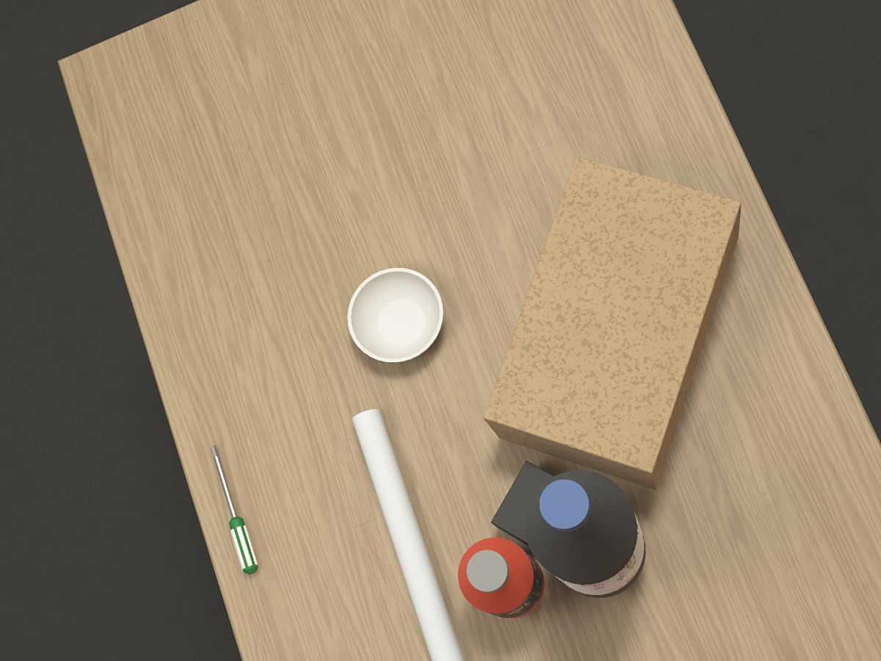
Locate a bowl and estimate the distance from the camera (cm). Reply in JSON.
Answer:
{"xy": [395, 315], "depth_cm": 120.9}

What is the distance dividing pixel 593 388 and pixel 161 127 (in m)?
0.499

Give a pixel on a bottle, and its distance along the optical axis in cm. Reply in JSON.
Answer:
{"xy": [501, 578], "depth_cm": 101.3}

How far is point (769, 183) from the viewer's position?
2088 mm

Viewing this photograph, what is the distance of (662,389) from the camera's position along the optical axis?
106.2cm

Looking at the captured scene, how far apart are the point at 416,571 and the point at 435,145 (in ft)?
1.244

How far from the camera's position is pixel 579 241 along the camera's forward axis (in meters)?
1.102

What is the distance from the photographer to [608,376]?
3.516 ft

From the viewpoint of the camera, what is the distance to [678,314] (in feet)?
3.523

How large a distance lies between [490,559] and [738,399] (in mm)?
267

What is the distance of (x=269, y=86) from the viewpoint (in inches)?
50.81

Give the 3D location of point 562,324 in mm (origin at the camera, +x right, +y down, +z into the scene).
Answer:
(95, -4, 1088)

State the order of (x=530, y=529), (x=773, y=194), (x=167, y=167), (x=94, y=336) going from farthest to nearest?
1. (x=94, y=336)
2. (x=773, y=194)
3. (x=167, y=167)
4. (x=530, y=529)

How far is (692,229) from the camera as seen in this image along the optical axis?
108.8 centimetres

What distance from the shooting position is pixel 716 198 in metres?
1.091

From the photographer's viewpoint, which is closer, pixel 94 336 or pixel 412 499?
pixel 412 499

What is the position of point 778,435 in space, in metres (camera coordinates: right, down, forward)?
(0.274, 0.085, 1.130)

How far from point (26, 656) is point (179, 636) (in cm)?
24.5

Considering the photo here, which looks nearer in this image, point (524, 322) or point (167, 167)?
point (524, 322)
